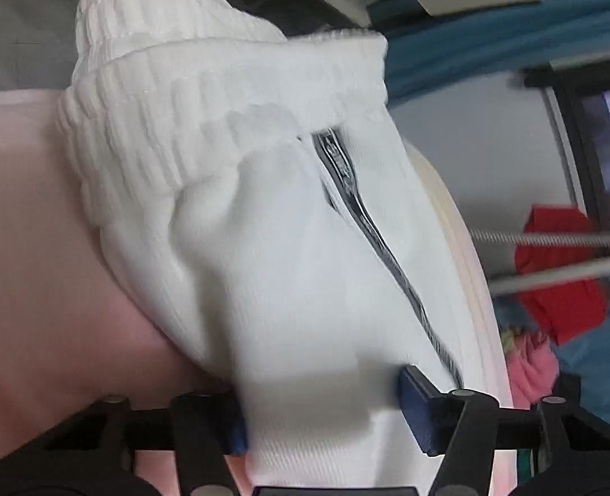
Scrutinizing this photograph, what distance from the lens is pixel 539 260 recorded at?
1118 mm

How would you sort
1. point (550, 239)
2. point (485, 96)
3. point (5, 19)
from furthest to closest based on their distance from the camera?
1. point (485, 96)
2. point (550, 239)
3. point (5, 19)

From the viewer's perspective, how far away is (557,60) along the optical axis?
1173mm

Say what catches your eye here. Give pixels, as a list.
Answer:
- white garment [276,231]
- dark zipper [377,242]

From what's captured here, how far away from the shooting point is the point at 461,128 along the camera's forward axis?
4.995ft

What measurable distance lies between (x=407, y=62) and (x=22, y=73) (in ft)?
4.190

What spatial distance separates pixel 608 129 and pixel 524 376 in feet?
3.262

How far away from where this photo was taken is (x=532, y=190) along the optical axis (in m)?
1.438

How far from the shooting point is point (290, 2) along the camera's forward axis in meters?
0.931

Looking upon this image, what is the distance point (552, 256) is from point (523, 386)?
41.4 cm

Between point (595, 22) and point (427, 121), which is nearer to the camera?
point (595, 22)

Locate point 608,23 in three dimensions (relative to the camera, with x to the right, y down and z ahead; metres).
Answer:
(1.010, -0.784, 1.012)

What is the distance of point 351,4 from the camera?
3.550 ft

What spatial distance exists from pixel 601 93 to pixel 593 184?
1.199 feet

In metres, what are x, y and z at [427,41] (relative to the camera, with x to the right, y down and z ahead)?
(0.437, -0.762, 1.374)

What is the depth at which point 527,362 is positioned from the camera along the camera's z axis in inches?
45.85

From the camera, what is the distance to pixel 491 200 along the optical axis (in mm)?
1520

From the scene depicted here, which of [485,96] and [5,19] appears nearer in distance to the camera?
[5,19]
